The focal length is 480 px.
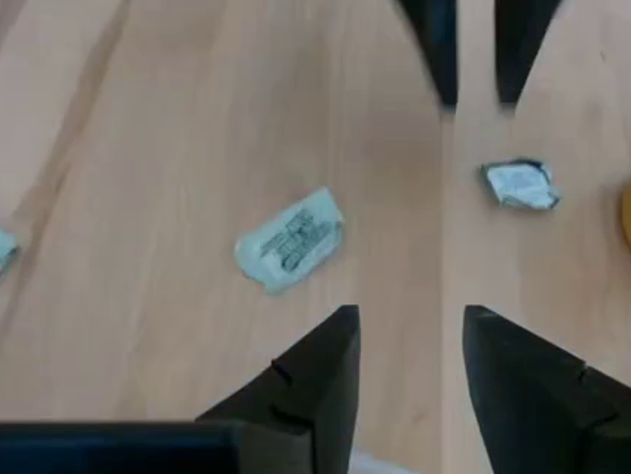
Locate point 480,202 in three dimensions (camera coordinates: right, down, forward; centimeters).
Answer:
(9.4, -1.9, 26.8)

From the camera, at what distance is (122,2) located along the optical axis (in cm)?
27.1

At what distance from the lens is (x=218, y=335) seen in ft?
0.700

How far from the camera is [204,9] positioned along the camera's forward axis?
28.1 centimetres

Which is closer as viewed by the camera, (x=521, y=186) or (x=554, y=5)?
(x=554, y=5)

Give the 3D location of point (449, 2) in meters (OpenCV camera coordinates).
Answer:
(0.056, -0.099, 0.198)

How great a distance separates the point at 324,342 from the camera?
84 millimetres

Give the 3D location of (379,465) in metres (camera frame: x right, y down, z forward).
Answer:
(0.028, 0.099, 0.204)

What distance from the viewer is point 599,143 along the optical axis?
0.306m

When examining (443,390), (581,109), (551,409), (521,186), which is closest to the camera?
(551,409)

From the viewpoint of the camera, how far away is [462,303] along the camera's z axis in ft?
0.792

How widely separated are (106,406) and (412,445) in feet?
0.420

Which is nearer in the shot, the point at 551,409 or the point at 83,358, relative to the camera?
the point at 551,409

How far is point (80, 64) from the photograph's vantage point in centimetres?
25.1

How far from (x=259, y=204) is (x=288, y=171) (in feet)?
0.081

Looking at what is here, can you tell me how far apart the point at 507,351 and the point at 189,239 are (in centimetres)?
17.5

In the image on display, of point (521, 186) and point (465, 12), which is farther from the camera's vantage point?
point (465, 12)

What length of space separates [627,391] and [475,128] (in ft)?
0.816

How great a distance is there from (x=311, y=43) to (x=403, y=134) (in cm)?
7.7

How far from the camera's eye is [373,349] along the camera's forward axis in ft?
0.733

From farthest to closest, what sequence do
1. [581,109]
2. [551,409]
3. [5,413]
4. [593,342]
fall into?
[581,109], [593,342], [5,413], [551,409]

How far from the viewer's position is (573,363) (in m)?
0.072

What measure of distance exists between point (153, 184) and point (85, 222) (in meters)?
0.033
